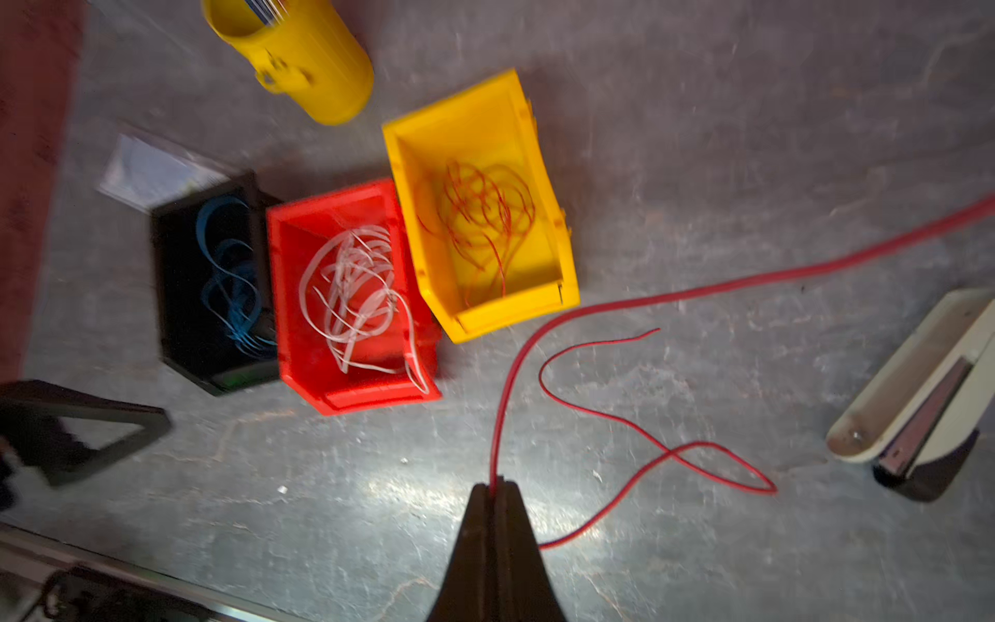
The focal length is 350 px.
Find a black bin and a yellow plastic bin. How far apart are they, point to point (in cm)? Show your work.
Black bin: pixel (198, 348), depth ~ 34.7 cm
Yellow plastic bin: pixel (474, 130), depth ~ 32.0 cm
Difference across the image ~ 33.5 cm
Depth difference = 34.7 - 32.0 = 2.7 cm
Distance = sqrt(difference across the image**2 + depth difference**2) = sqrt(33.5**2 + 2.7**2) = 33.6 cm
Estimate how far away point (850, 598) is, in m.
0.277
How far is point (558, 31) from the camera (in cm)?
35.8
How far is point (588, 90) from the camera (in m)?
0.347
